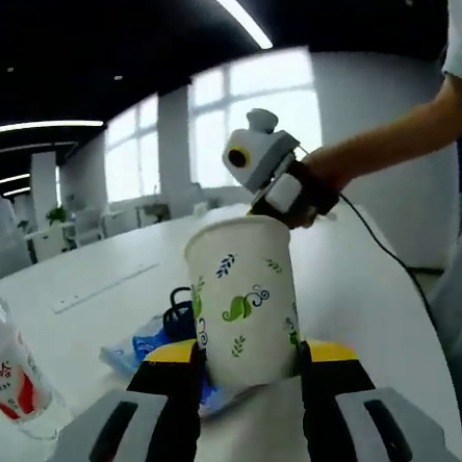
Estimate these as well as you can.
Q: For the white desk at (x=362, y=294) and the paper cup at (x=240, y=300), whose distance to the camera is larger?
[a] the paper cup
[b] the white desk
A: [b]
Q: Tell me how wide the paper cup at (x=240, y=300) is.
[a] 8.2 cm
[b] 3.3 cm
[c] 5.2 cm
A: [c]
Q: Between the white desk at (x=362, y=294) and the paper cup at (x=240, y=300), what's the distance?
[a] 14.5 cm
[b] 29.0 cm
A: [b]
